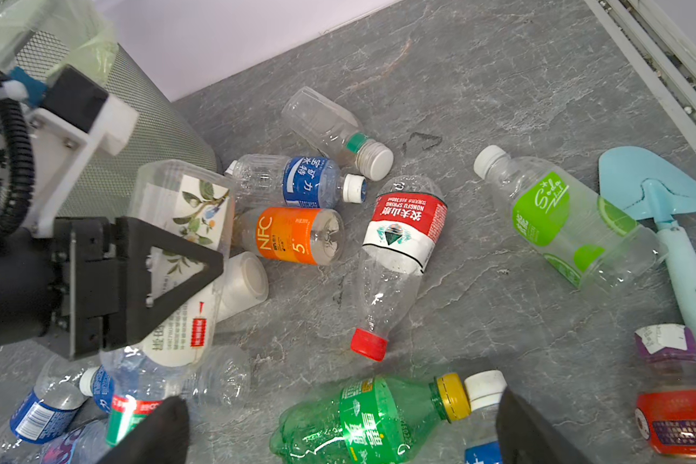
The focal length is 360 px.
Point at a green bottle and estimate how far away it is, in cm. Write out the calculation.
Pixel: (349, 435)
Edge pixels: (277, 454), (466, 395)
Apparent span = √((466 - 277)² + (454 - 395)²) = 198 px
Real span ≈ 15.6 cm
Depth = focal length × real span / apparent span = 360 × 15.6 / 198 = 28.4 cm
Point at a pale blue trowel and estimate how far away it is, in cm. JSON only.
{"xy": [647, 188], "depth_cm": 30.2}
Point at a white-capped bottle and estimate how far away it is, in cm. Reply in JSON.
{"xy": [320, 120], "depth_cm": 45.1}
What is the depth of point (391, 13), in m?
0.605
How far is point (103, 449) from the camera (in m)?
0.387
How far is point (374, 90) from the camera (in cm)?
53.0
